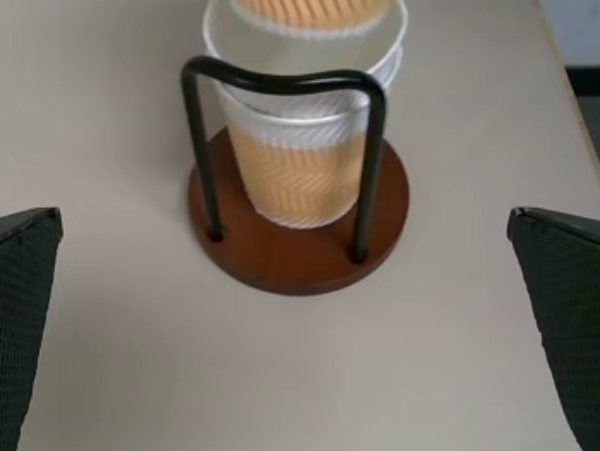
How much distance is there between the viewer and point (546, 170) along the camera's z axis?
1.107ft

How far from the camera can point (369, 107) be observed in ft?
0.730

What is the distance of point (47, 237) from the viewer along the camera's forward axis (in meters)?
0.095

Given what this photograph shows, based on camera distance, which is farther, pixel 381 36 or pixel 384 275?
pixel 384 275

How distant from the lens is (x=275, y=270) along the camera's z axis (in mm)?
295

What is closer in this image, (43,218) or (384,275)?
(43,218)

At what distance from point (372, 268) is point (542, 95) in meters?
0.142

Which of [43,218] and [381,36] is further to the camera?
[381,36]

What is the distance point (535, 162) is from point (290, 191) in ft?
0.448

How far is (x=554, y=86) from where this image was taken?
0.367 m

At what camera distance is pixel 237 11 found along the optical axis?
224 mm

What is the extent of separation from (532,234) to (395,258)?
0.206m

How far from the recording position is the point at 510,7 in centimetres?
39.7

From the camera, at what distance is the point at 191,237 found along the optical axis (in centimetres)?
31.0

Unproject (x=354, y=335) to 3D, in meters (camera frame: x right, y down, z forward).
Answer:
(0.022, 0.045, 0.290)

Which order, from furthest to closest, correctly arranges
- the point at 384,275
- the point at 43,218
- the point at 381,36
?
the point at 384,275, the point at 381,36, the point at 43,218

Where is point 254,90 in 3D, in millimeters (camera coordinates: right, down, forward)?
(-14, -41, 204)

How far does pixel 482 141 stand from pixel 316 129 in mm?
141

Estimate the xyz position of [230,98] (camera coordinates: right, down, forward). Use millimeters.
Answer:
(-24, -44, 231)

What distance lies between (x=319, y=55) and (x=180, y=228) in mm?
124

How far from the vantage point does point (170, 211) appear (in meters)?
0.317

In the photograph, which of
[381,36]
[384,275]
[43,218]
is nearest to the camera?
[43,218]

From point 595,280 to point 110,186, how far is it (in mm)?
270
